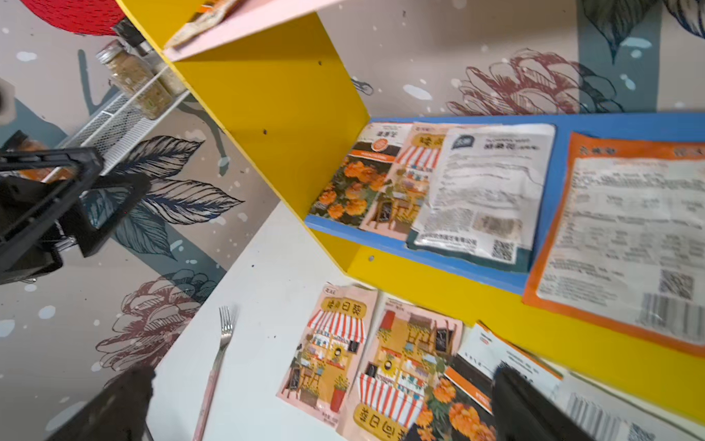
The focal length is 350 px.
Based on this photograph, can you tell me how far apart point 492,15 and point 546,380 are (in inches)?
18.25

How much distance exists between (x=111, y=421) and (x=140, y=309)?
2.376 ft

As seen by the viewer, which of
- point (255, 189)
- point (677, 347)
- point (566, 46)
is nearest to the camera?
point (677, 347)

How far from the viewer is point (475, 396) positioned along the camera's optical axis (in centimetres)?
41.3

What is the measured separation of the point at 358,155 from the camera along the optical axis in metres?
0.505

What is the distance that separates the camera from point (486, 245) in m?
0.336

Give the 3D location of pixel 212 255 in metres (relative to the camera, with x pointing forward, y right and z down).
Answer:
(0.774, -0.323, 0.073)

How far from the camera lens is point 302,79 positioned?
44.1cm

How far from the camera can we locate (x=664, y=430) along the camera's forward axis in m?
0.342

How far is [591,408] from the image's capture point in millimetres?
367

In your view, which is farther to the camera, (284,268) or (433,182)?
(284,268)

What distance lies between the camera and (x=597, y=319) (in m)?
0.274

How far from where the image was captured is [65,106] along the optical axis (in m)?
0.521

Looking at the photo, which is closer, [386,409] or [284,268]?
[386,409]

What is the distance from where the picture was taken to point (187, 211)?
0.712m

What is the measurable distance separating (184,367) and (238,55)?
53.0 cm

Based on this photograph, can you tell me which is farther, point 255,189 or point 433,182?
point 255,189

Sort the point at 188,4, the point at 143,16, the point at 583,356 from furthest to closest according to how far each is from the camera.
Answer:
1. the point at 583,356
2. the point at 188,4
3. the point at 143,16

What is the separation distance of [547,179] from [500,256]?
91mm

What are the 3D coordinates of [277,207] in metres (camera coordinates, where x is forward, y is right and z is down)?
(0.789, -0.176, -0.031)

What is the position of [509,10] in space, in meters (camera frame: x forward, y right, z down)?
(0.515, 0.229, -0.291)

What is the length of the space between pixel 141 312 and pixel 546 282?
2.343 ft

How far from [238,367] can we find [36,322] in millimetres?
364
